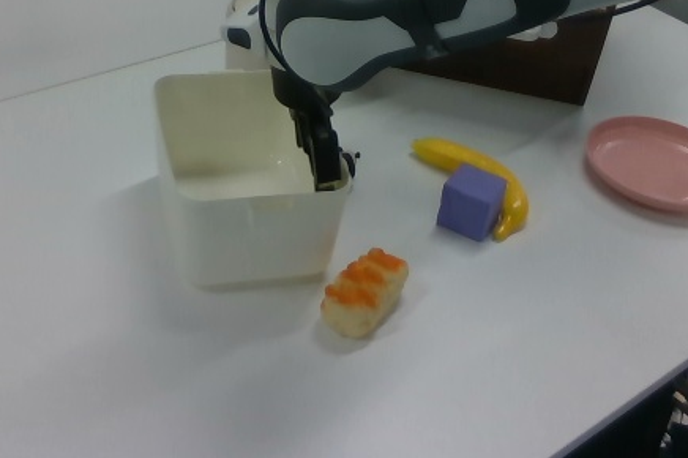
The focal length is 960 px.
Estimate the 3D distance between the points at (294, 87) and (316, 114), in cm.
4.0
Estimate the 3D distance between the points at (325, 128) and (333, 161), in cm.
3.6
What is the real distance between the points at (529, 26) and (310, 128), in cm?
33.9
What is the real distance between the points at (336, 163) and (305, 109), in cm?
6.4
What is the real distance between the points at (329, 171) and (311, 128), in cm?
5.0
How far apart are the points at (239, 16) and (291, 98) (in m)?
0.10
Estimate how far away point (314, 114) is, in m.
0.99
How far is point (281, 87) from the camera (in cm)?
98.3
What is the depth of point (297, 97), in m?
0.98
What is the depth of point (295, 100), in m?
0.98
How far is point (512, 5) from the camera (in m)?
0.70
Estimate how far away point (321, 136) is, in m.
0.98
